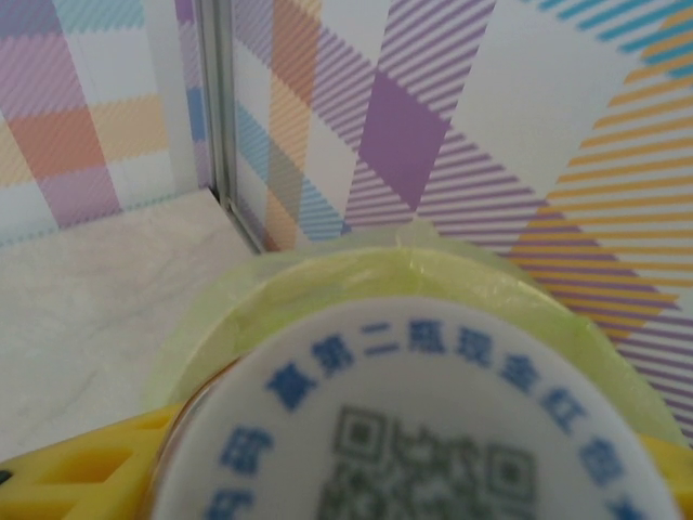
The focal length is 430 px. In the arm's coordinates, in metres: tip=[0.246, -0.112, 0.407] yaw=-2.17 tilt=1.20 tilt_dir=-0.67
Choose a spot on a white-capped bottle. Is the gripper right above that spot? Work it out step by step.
White-capped bottle: pixel (433, 412)
Where the gripper would land: (348, 422)
Offset right in the picture ≈ 0.004 m
Offset up in the picture ≈ -0.014 m, after correcting for the viewing angle (in raw pixels, the point is above the landing spot)
Picture right, in the arm's axes = (cos(yaw), sin(yaw)) = (cos(-2.17), sin(-2.17)) = (-0.564, -0.826)
Picture up, in the arm's axes = (-sin(yaw), cos(yaw)) = (0.826, -0.564)
Move = offset right * picture right + offset up * picture up = 0.004 * (-0.564, -0.826) + (-0.014) * (0.826, -0.564) = (-0.014, 0.005) m
New position = tip + move = (0.246, -0.112) + (-0.014, 0.005) = (0.232, -0.107) m
Length of the move = sqrt((-0.014)^2 + 0.005^2) = 0.015 m
Lined up (within 0.02 m)? 0.015 < 0.02, so yes
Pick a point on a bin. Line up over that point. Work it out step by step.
Bin: pixel (455, 265)
Where the gripper would land: (348, 422)
Offset right in the picture ≈ 0.088 m
Offset up in the picture ≈ 0.141 m
Picture right, in the arm's axes = (cos(yaw), sin(yaw)) = (cos(-2.17), sin(-2.17)) = (-0.564, -0.826)
Picture up, in the arm's axes = (-sin(yaw), cos(yaw)) = (0.826, -0.564)
Move = offset right * picture right + offset up * picture up = 0.088 * (-0.564, -0.826) + 0.141 * (0.826, -0.564) = (0.067, -0.152) m
New position = tip + move = (0.246, -0.112) + (0.067, -0.152) = (0.313, -0.264) m
Length of the move = sqrt(0.067^2 + (-0.152)^2) = 0.166 m
Already lined up (within 0.02 m)? 0.166 >= 0.02, so no
